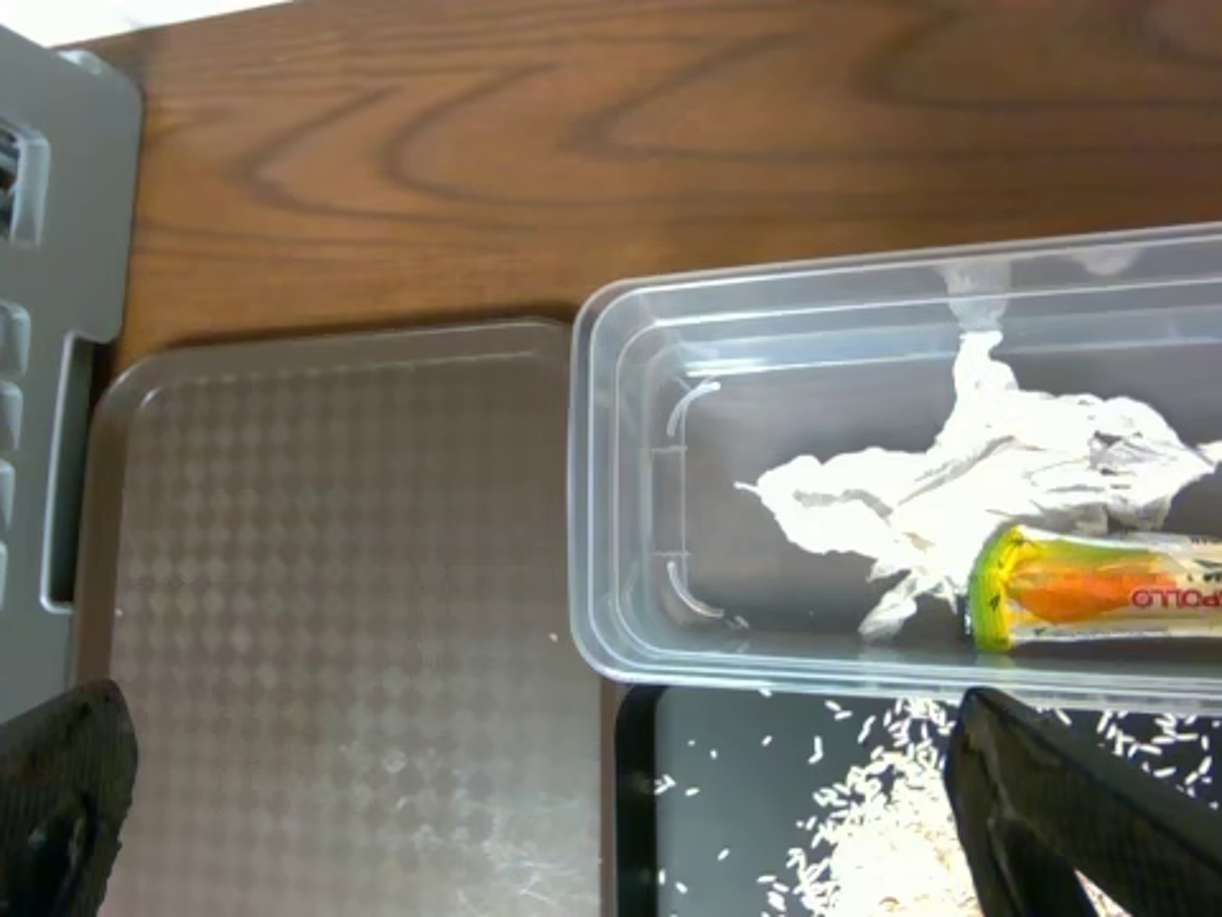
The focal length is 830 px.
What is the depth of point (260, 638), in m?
0.419
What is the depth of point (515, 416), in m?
0.392
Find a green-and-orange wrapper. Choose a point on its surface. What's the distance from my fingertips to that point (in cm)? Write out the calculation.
Where the fingertips would meet: at (528, 758), depth ~ 9.5 cm
Green-and-orange wrapper: at (1065, 587), depth ~ 28.6 cm
Forward = object depth - fingertip depth = 28.6 - 9.5 = 19.1 cm
Right of the fingertips ~ 18.7 cm
Down from the fingertips ~ 1.1 cm
Straight-line distance = sqrt(forward**2 + right**2 + down**2) = sqrt(19.1**2 + 18.7**2 + 1.1**2) = 26.8 cm
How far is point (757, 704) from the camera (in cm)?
34.2
